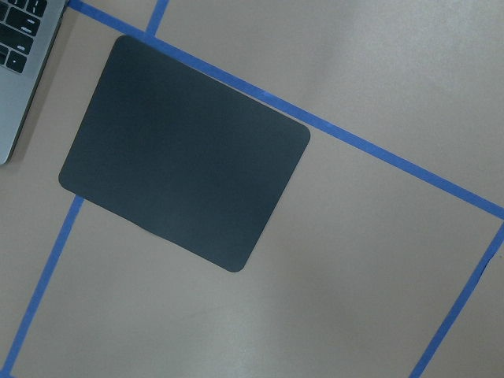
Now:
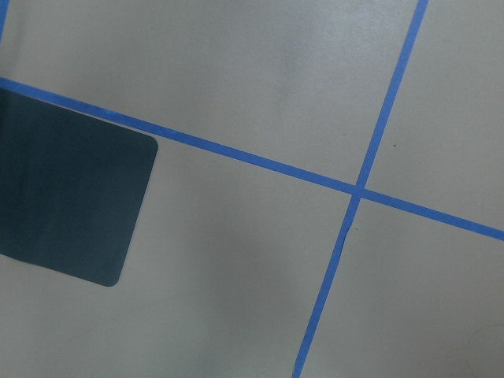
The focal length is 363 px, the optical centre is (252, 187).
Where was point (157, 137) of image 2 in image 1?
[310, 127]
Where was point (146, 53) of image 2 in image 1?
[316, 38]
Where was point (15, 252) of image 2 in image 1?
[145, 222]
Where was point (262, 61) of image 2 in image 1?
[438, 63]
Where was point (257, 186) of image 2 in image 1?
[405, 194]
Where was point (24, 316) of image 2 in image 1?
[143, 287]
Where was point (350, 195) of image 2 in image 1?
[502, 220]
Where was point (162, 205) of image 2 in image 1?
[302, 199]
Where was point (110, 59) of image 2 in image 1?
[278, 39]
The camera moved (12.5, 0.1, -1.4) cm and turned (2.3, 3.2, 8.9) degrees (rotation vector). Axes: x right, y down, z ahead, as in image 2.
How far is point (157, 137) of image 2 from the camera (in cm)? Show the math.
Match in image 1: (310, 127)
Lens distortion: small
Without the rotation = (310, 127) rotated by (-2.3, -3.2, -8.9) degrees = (280, 136)
Disparity in x = 280 - 157 = 123 px
Pixels from centre = 280 - 252 = 28 px
Depth = (focal length * move right - pixels from centre * move ahead) / disparity = (363 * 12.5 - 28 * (-1.4)) / 123 = (4537.5 - (-39.2)) / 123 = 4576.7 / 123 = 37.2 cm
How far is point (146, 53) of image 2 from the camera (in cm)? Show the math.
Match in image 1: (316, 38)
Lens distortion: small
Without the rotation = (316, 38) rotated by (-2.3, -3.2, -8.9) degrees = (272, 49)
Disparity in x = 272 - 146 = 126 px
Pixels from centre = 272 - 252 = 20 px
Depth = (focal length * move right - pixels from centre * move ahead) / disparity = (363 * 12.5 - 20 * (-1.4)) / 126 = (4537.5 - (-28)) / 126 = 4565.5 / 126 = 36.2 cm
